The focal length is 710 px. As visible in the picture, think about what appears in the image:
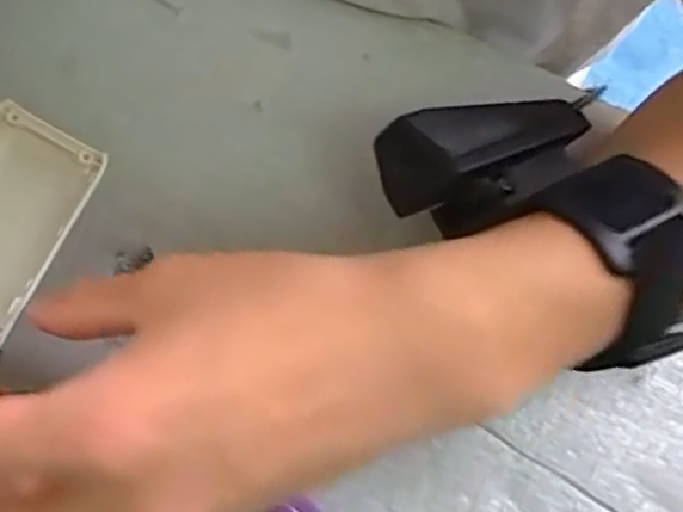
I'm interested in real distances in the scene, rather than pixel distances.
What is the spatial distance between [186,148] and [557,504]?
7.07 inches

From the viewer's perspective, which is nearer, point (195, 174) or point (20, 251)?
point (20, 251)

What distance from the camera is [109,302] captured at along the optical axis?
7.57 inches

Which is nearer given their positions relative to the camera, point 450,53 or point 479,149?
point 479,149

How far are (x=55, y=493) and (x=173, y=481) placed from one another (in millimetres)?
30

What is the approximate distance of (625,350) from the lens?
0.216 m

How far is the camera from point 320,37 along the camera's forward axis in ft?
0.901

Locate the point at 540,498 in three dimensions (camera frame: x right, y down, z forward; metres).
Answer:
(0.065, 0.082, 0.266)

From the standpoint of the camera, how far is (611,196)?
0.212m

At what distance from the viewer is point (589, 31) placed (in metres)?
0.340

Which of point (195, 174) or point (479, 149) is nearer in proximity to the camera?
point (479, 149)

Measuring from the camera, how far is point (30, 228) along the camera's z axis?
0.229 m

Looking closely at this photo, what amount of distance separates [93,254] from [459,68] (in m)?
0.159

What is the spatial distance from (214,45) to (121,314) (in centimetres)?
12.5

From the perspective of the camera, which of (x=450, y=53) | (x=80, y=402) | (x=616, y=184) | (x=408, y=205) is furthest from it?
(x=450, y=53)

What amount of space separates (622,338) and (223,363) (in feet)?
0.372

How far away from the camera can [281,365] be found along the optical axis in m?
0.171

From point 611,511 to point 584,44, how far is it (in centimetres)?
19.8

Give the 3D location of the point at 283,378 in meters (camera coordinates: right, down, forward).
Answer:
(-0.014, 0.029, 0.171)

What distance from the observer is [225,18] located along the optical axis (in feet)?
0.874

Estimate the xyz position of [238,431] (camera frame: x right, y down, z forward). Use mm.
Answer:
(-25, 41, 167)

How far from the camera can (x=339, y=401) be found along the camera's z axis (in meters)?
0.178

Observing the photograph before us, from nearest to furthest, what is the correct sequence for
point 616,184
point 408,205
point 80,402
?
point 80,402 < point 616,184 < point 408,205
